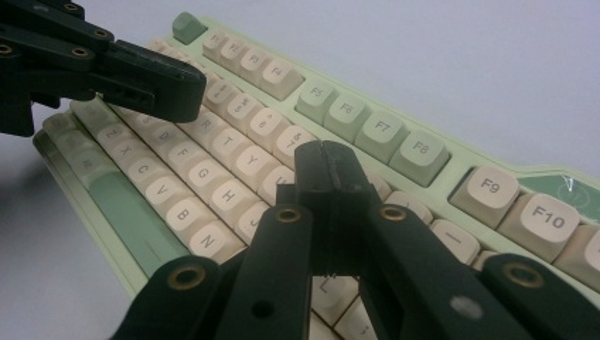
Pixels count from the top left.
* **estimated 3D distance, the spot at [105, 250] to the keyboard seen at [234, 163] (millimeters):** 71
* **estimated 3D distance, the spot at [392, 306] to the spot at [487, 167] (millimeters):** 74
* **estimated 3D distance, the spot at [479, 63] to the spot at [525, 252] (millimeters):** 141
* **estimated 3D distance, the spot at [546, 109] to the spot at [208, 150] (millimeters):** 186
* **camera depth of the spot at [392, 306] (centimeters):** 7
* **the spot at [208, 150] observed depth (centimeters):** 16
